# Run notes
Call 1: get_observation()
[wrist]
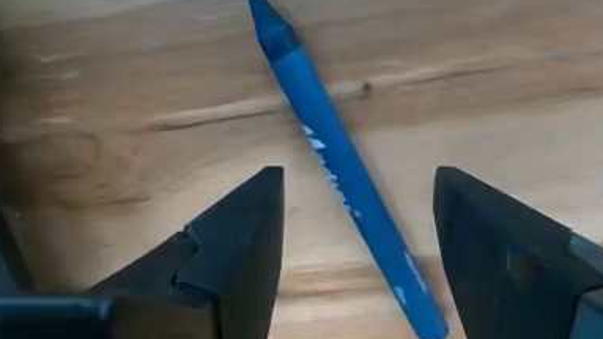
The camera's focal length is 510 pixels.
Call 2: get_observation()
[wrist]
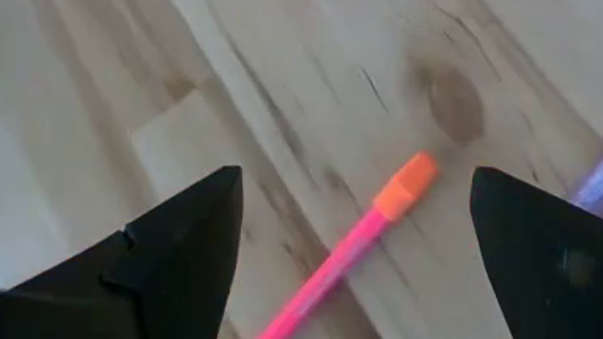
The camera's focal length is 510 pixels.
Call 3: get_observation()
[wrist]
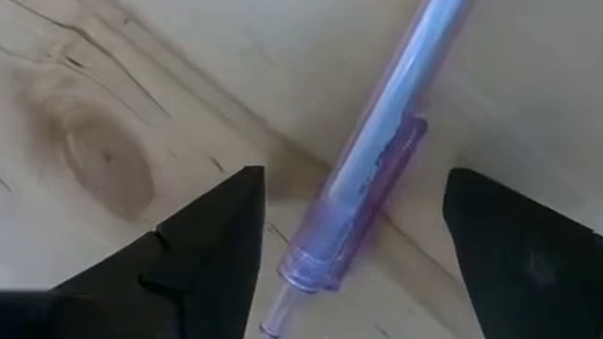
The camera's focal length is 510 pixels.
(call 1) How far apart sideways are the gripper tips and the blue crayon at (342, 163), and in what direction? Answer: 0.6 centimeters left
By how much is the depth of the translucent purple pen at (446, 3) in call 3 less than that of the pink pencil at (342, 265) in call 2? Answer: 8.0 centimeters
